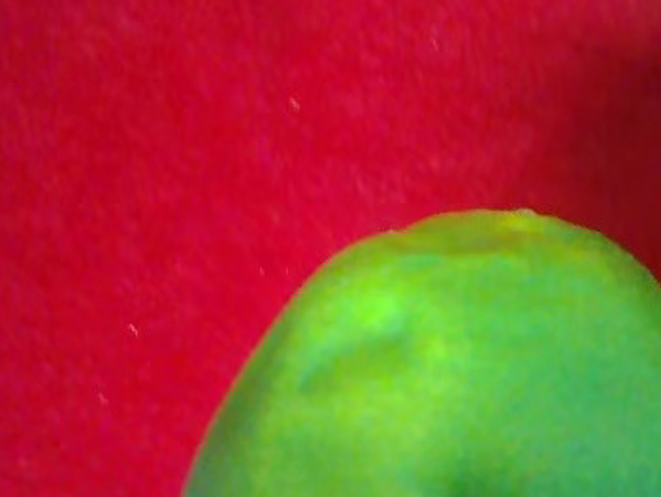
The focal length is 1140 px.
Need depth of the point at x=262, y=253 from the camera. (Unit: inches)
Somewhere near 10.2 in.
Find the depth of the point at x=479, y=85. (Unit: inches)
9.9 in from the camera.
The point at x=260, y=328 — depth? (Unit: inches)
Close to 10.2 in.
